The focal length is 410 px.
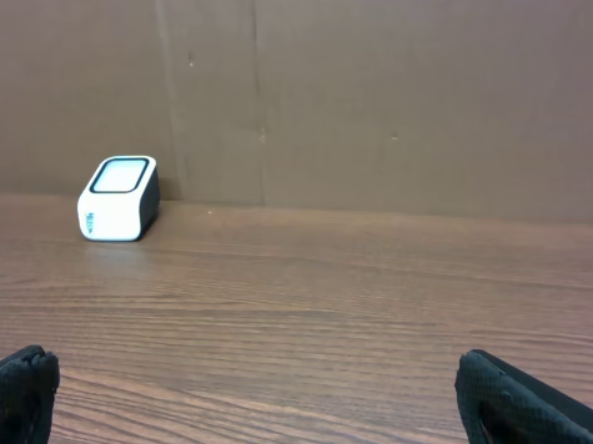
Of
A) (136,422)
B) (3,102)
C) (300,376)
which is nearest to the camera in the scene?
(136,422)

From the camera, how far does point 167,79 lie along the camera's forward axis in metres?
0.599

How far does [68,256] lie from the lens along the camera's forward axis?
51.1cm

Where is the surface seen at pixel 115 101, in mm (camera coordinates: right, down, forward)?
(-293, -195, 632)

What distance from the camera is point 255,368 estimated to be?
34.1 cm

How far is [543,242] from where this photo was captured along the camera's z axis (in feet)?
1.770

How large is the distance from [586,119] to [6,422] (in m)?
0.640

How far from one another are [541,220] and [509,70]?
0.708 ft

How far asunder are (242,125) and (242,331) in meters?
0.339

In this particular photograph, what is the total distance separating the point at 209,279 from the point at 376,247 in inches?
8.55

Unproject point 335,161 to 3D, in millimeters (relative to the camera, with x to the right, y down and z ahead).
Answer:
(56, -90, 609)

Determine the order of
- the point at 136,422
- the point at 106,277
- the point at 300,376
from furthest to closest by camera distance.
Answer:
the point at 106,277 → the point at 300,376 → the point at 136,422

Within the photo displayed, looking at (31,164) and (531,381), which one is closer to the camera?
(531,381)

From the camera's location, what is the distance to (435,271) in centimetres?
47.8

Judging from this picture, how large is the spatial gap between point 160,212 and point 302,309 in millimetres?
337

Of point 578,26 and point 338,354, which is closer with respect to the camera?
point 338,354

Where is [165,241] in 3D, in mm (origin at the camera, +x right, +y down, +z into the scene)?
(-182, 27, 550)

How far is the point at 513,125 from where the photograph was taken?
54.7cm

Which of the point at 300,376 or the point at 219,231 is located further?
the point at 219,231

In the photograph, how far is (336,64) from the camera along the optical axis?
55.0cm

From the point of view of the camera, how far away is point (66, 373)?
33.2cm

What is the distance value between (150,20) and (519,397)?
63.9cm

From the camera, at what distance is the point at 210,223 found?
23.59 inches
